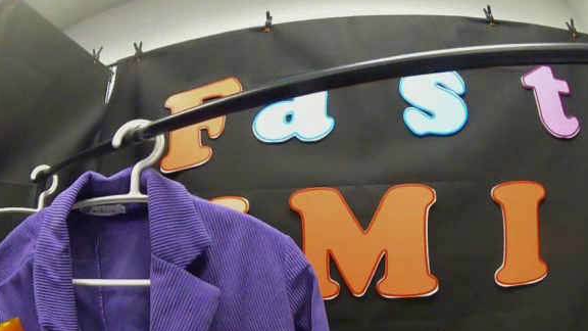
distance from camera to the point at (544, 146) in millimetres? 740 millimetres
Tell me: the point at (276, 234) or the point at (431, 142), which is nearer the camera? the point at (276, 234)
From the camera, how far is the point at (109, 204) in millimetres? 340 millimetres
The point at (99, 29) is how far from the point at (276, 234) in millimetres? 2376 millimetres
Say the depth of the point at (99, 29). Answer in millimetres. 1857 millimetres
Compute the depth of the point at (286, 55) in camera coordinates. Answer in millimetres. 999 millimetres
